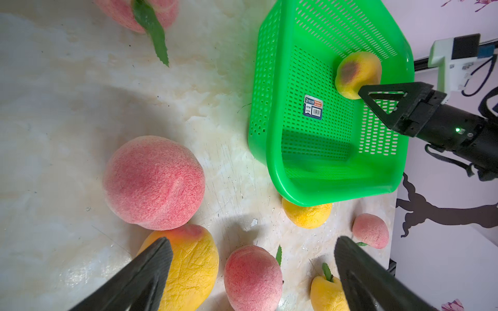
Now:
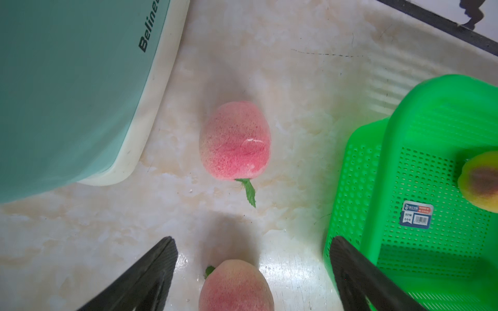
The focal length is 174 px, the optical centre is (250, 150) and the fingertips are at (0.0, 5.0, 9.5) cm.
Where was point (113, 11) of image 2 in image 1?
out of view
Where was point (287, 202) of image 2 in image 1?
[208, 86]
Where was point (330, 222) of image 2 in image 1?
[251, 112]
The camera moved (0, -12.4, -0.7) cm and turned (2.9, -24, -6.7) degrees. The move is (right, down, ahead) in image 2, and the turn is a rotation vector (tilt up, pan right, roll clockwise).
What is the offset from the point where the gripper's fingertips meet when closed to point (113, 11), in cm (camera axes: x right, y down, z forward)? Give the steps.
Same point in image 1: out of view, so can't triangulate
Depth ≈ 9.7 cm
Right of the camera ≈ -7.7 cm
Down from the camera ≈ -7.3 cm
Offset = (right, down, depth) - fingertips = (-7.7, -7.3, 9.7) - (0.0, 5.0, 9.5) = (-7.7, -12.3, 0.2) cm
Between the fingers? no
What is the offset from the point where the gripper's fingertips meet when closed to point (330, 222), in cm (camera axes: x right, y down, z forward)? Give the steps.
Same point in image 1: (251, 112)
Lens distortion: small
Corrected for the turn = (251, 112) rotated by (-2.9, 24, 6.7) degrees = (333, 123)
Parallax in y = 123 - 222 = -99 px
Pixels from centre = 123 - 150 = -27 px
Depth = (focal length × move down - pixels from centre × move ahead) / parallax = (174 × (-12.4) - (-27) × (-0.7)) / (-99) = (-2157.6 - 18.9) / (-99) = -2176.5 / (-99) = 22.0 cm
Right of the camera ≈ 10.1 cm
Down from the camera ≈ 8.5 cm
Offset = (right, down, depth) - fingertips = (10.1, 8.5, 22.0) - (0.0, 5.0, 9.5) = (10.1, 3.5, 12.5) cm
Between the fingers? no
